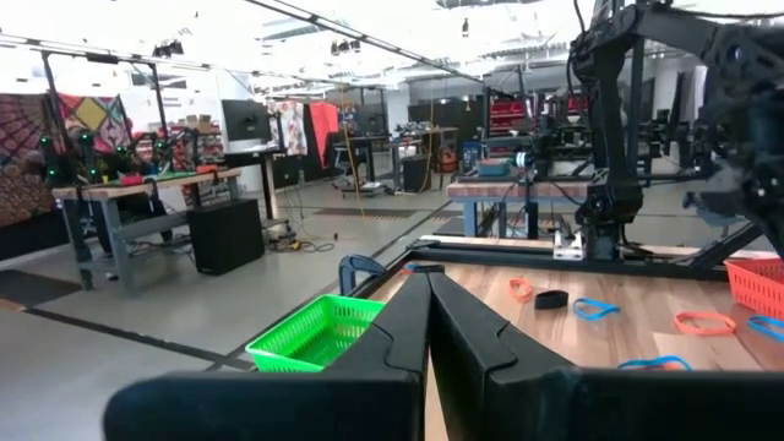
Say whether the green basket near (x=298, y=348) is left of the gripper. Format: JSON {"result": true}
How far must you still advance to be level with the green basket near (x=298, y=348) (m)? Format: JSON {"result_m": 0.311}
